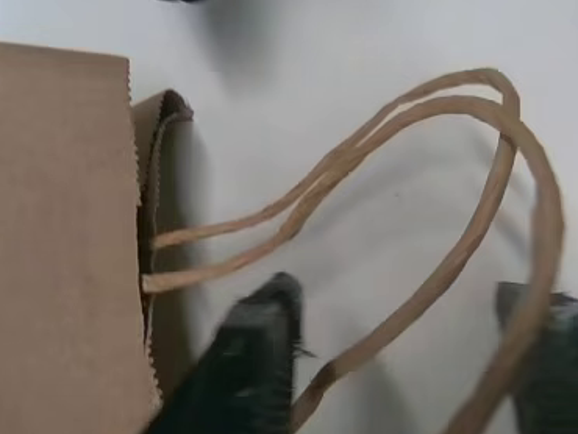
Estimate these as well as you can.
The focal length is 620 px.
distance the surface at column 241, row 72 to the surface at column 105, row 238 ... 8 cm
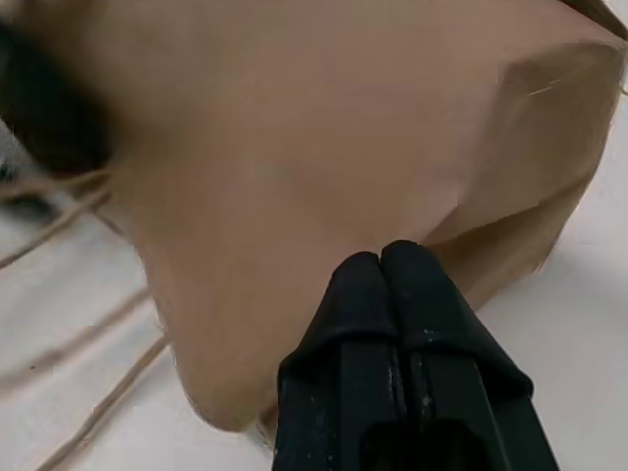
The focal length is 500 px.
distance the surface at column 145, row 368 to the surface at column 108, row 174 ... 8 cm
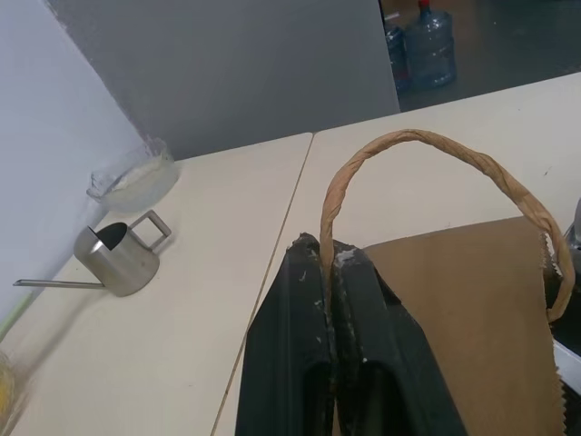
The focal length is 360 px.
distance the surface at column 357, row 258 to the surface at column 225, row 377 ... 29 cm
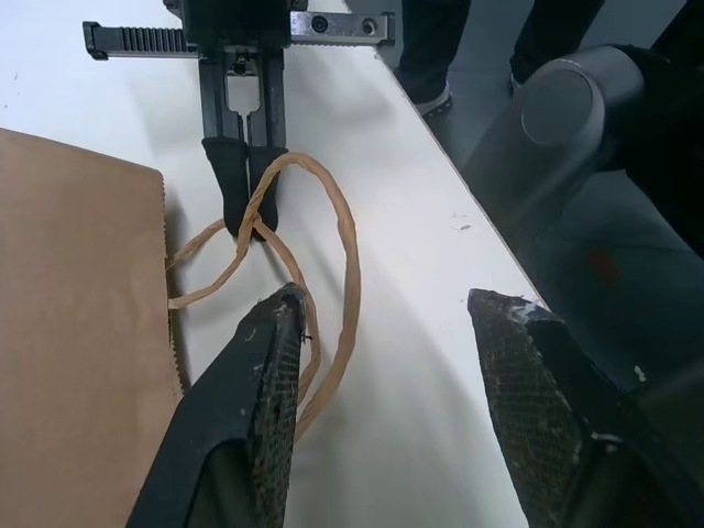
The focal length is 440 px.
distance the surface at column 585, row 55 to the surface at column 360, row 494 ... 35 cm
